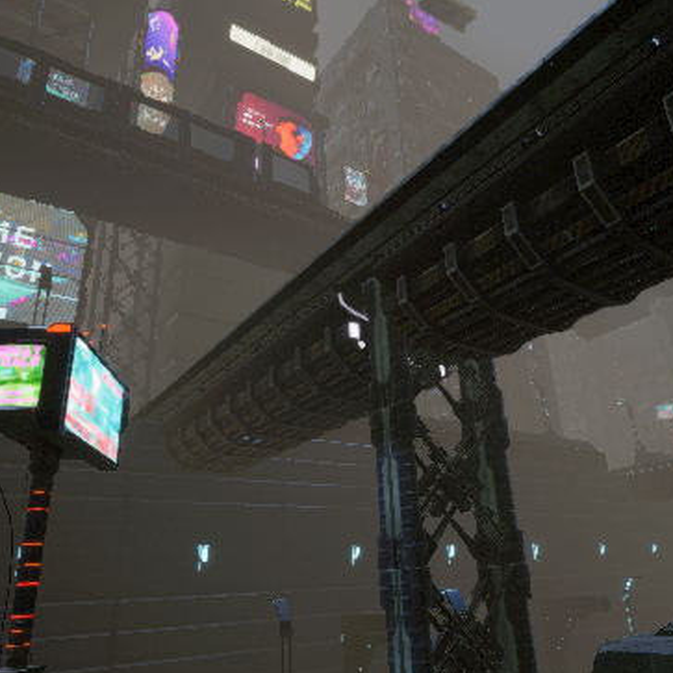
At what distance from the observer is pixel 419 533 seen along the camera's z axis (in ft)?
33.7

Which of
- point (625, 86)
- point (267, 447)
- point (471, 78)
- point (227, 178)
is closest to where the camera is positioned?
point (625, 86)

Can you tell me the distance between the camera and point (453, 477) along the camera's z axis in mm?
11326

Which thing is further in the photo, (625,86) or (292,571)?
(292,571)

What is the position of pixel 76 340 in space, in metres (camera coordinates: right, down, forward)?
(-3.58, 0.06, 8.48)

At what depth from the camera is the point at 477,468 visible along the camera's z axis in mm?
12690

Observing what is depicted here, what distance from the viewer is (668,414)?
6628cm

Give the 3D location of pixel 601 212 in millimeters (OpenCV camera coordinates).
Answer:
(3675, -1706, 8028)

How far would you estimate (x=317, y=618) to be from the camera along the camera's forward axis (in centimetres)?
2263

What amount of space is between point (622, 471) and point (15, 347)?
38.7 m

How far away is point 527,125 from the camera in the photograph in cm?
891

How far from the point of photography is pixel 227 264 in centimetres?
3941

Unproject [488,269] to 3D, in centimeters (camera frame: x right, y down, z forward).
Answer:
(256, -110, 978)

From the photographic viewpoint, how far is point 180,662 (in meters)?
19.6

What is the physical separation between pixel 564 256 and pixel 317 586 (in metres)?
19.0

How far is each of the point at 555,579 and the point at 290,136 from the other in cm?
3437

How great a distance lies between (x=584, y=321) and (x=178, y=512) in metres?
40.0

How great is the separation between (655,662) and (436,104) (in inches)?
2409

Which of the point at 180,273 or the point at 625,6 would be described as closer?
the point at 625,6

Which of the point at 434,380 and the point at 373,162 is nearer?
the point at 434,380

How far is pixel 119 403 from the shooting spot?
1037 centimetres

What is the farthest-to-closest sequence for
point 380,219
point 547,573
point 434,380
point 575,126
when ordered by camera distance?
point 547,573, point 434,380, point 380,219, point 575,126

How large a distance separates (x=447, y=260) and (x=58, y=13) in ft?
135
